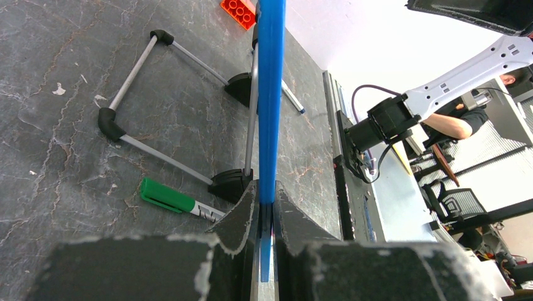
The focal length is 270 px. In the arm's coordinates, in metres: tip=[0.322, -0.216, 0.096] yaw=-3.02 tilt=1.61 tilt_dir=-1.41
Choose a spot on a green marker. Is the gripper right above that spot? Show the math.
Green marker: at (158, 194)
Where the gripper would land: (181, 238)
Gap right in the picture: about -0.029 m
Gap up in the picture: about 0.021 m
Picture right, in the arm's axes = (cos(yaw), sin(yaw)) = (cos(-3.02), sin(-3.02)) = (-0.993, -0.121)
Picture up, in the arm's axes = (-sin(yaw), cos(yaw)) = (0.121, -0.993)
Move = gap right * picture right + gap up * picture up = -0.029 * (-0.993, -0.121) + 0.021 * (0.121, -0.993) = (0.031, -0.017) m
New position = tip + move = (0.322, -0.216) + (0.031, -0.017) = (0.353, -0.233) m
Length of the move = sqrt(0.031^2 + (-0.017)^2) = 0.035 m
Lined up (within 0.02 m)? 0.035 >= 0.02, so no
